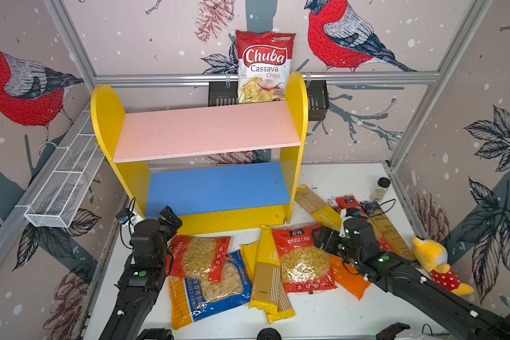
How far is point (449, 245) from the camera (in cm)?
93.0
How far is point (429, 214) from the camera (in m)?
1.031
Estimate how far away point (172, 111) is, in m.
0.840
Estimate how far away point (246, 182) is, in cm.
97.5
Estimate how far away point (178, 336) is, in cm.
77.6
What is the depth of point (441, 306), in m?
0.484
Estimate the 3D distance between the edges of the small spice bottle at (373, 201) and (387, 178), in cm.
10.5
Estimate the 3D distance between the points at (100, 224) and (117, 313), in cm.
59.7
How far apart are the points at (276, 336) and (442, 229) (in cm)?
71.6
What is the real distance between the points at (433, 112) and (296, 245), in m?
0.734
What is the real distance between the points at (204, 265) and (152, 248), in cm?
28.9
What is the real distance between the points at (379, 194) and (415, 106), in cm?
36.9
